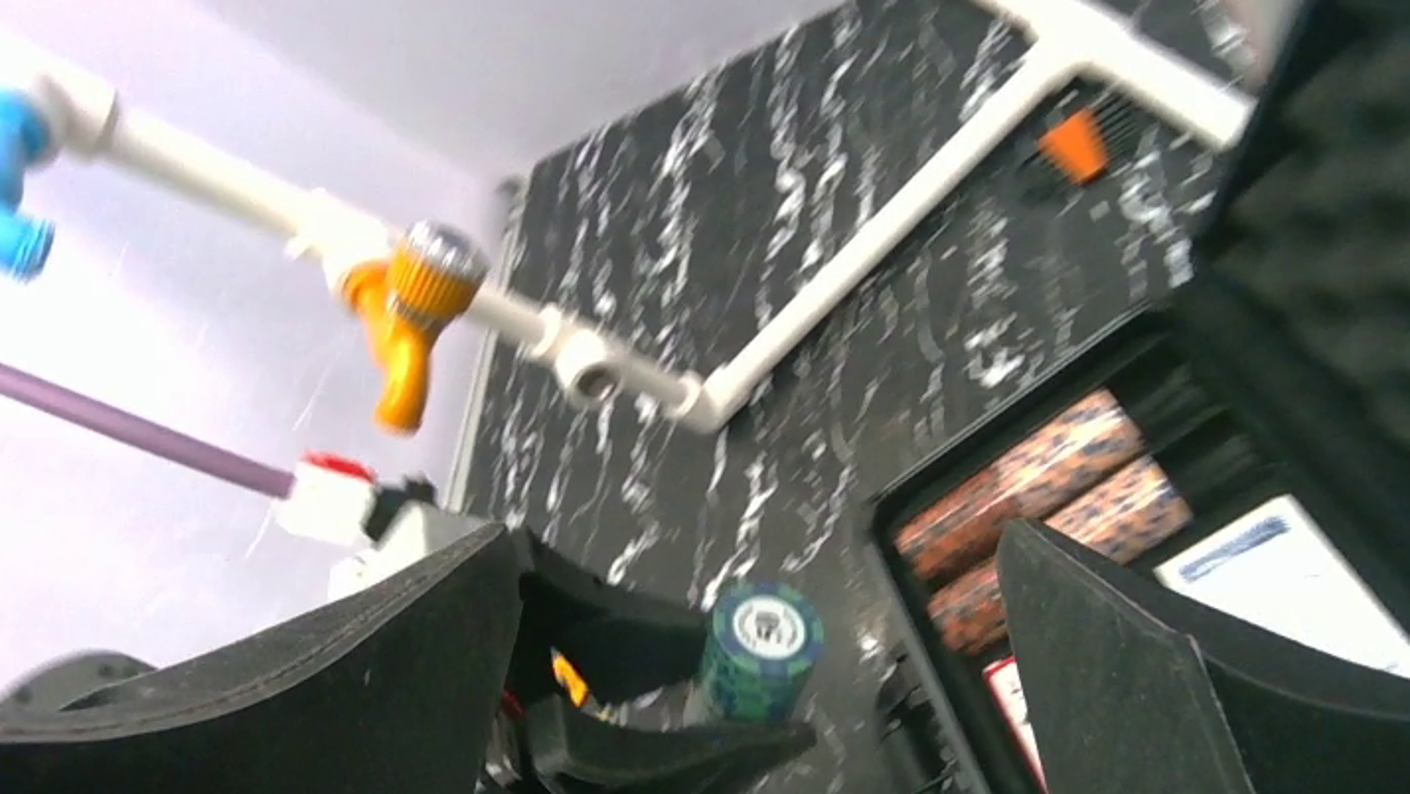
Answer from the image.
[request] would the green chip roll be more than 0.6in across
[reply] Yes.
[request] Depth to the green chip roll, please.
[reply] 11.6in.
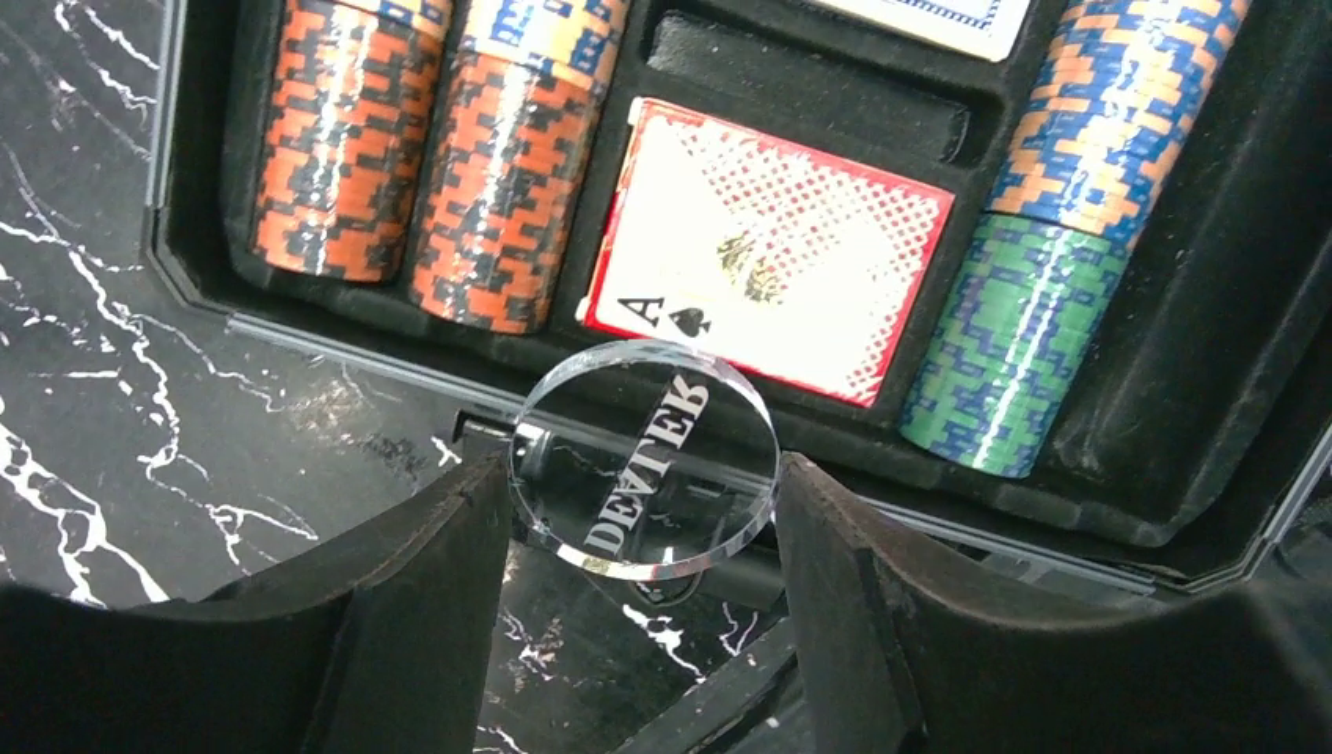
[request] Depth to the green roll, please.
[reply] 6.9in.
